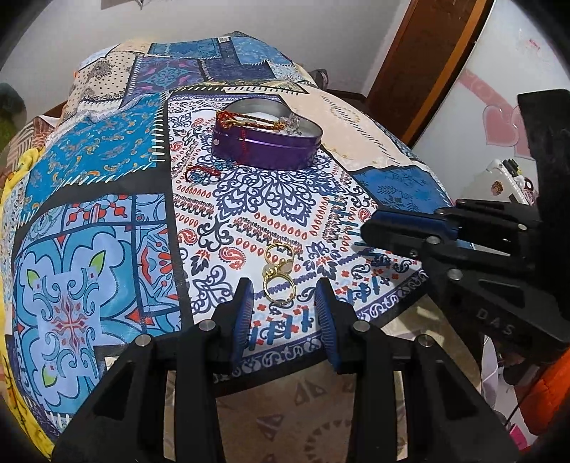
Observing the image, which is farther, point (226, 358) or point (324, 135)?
point (324, 135)

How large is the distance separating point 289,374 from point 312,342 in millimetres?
22

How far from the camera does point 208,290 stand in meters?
0.123

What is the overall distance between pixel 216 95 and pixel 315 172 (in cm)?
19.4

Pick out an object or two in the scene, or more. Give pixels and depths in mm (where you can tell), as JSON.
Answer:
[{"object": "red string bracelet", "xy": [205, 169]}, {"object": "purple heart-shaped tin", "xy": [265, 140], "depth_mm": 167}, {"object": "wooden door", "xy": [424, 57]}, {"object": "patterned cloth", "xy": [107, 220], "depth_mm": 120}]

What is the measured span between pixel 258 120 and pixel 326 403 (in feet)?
0.763

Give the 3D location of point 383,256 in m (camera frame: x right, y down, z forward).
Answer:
(0.070, 0.019, 0.145)

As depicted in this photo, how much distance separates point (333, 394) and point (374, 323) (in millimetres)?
47

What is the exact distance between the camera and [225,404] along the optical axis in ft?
0.251

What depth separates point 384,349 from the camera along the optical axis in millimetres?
63

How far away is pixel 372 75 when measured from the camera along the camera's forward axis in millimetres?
1666

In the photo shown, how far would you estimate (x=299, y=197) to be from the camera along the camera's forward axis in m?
0.170

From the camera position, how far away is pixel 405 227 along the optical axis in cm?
11.3

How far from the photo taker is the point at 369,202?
0.183 meters

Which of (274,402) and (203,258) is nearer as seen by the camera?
(274,402)

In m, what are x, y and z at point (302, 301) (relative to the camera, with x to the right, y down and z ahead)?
(0.010, 0.042, 0.123)

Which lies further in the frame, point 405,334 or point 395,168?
point 395,168

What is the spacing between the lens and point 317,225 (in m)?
0.158
